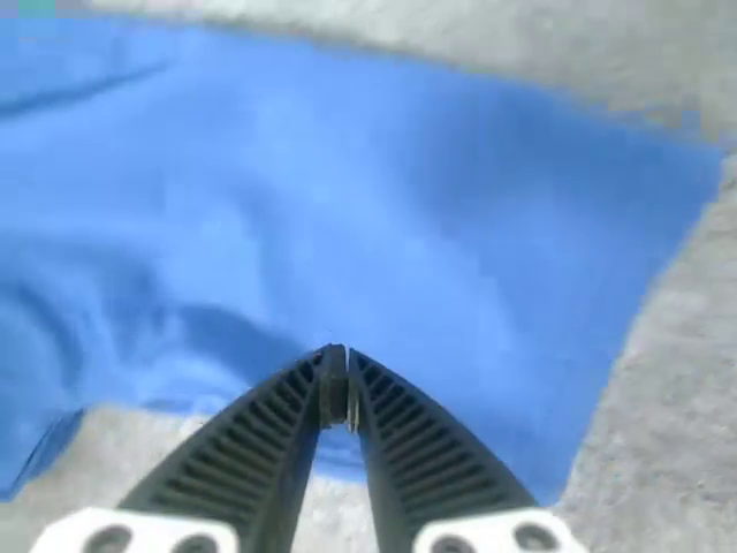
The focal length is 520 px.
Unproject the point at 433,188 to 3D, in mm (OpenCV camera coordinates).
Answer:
(18, -30, 176)

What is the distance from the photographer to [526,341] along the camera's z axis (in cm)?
19.6

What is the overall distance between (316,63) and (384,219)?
0.054 meters

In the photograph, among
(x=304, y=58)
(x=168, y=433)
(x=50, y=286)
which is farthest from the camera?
(x=168, y=433)

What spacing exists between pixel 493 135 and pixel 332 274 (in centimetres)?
7.3

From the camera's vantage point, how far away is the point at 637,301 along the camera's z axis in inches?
7.39

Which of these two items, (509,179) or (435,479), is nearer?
(435,479)

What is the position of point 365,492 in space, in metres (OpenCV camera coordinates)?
(-0.006, 0.092, 0.222)

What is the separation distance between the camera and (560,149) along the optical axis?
6.70 inches

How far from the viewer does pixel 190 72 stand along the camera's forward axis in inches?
6.49

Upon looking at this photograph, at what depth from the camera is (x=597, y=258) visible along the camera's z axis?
0.183 m

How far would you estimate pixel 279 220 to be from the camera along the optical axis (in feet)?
0.595

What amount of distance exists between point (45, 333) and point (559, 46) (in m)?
0.208

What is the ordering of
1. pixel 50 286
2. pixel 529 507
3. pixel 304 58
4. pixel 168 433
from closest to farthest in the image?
1. pixel 529 507
2. pixel 304 58
3. pixel 50 286
4. pixel 168 433

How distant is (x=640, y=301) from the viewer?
0.615 ft

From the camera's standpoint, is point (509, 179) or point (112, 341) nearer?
point (509, 179)

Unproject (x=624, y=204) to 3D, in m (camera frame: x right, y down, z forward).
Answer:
(0.082, -0.024, 0.176)

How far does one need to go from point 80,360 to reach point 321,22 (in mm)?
154

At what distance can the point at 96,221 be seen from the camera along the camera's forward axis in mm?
183

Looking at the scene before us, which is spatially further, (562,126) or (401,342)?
(401,342)

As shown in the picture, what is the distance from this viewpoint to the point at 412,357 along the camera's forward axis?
200 mm

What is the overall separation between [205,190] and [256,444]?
4.35 inches
